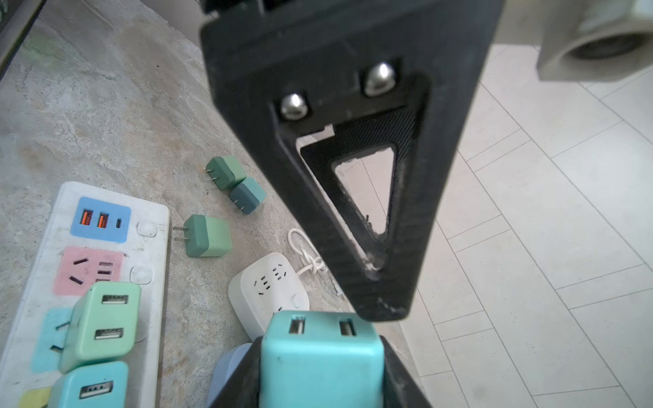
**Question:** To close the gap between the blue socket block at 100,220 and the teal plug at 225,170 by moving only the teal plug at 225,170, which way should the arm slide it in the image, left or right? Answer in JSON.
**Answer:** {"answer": "left"}

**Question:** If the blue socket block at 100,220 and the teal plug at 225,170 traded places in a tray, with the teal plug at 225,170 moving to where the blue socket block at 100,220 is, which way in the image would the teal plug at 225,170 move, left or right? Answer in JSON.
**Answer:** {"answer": "left"}

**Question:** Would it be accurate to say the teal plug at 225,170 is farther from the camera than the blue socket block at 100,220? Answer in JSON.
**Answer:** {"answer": "yes"}

